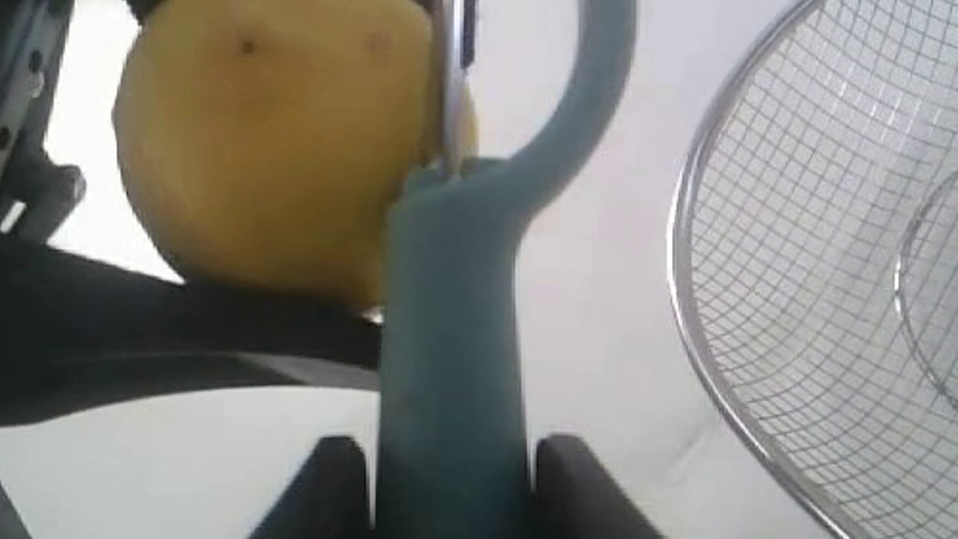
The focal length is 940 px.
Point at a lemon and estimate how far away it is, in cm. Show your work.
Position in the image: (276, 125)
Edge pixels: (118, 85), (427, 152)
Size in the image = √((427 − 118)² + (152 − 85)²) = 316 px
Real size ≈ 4.3 cm
Depth = focal length × real size ÷ size in the image = 940 × 4.3 ÷ 316 = 12.8 cm
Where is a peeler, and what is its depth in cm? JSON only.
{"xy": [455, 472], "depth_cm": 10.1}
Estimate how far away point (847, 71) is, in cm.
31.3
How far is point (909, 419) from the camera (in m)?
0.29
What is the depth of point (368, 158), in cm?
12.7
